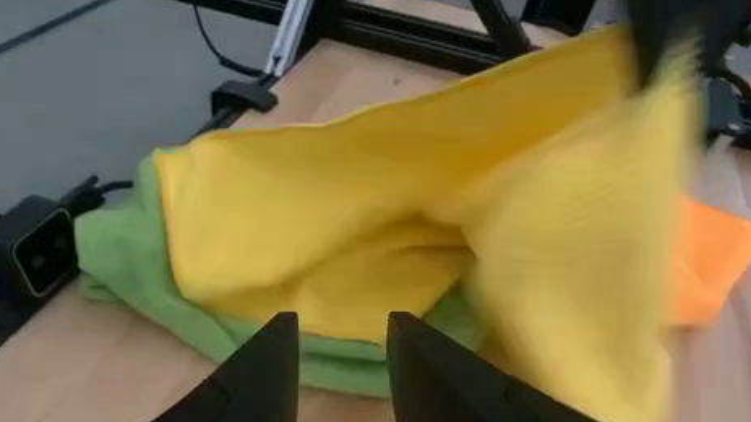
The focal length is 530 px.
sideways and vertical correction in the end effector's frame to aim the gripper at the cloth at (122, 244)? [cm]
The alignment correction needed for the cloth at (122, 244) in gripper coordinates is 11.3 cm to the left and 5.1 cm down.
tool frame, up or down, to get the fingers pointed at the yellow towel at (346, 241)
You'd move down.
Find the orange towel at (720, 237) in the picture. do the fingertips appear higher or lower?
In the picture, the fingertips appear lower than the orange towel at (720, 237).
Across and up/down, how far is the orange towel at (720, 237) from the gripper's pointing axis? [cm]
The gripper should go 29.3 cm to the right and 7.5 cm down.
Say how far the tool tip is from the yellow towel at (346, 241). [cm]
20.6 cm.
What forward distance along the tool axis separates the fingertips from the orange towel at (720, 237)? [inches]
10.2 in more.
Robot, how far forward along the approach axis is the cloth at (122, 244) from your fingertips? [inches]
7.2 in or so.
